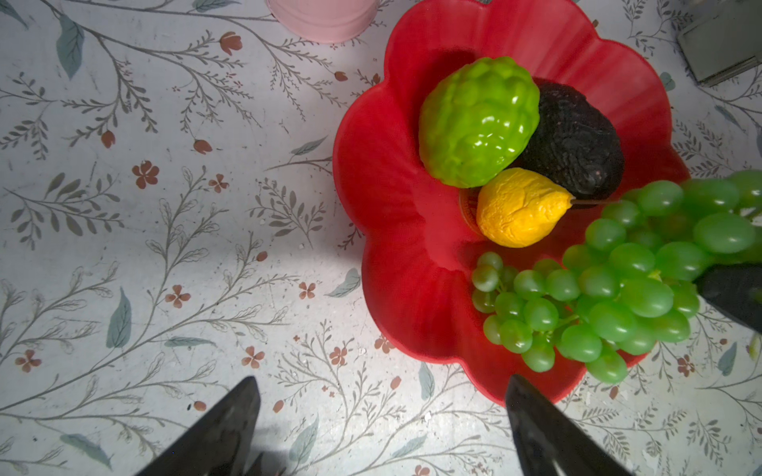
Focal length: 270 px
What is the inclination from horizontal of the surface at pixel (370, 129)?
About 50 degrees.

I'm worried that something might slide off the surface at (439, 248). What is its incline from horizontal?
About 1 degree.

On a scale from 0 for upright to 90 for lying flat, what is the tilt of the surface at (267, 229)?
About 90 degrees.

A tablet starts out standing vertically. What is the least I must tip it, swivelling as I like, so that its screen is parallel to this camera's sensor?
About 80 degrees.

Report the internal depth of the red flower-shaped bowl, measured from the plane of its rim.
About 0.049 m.

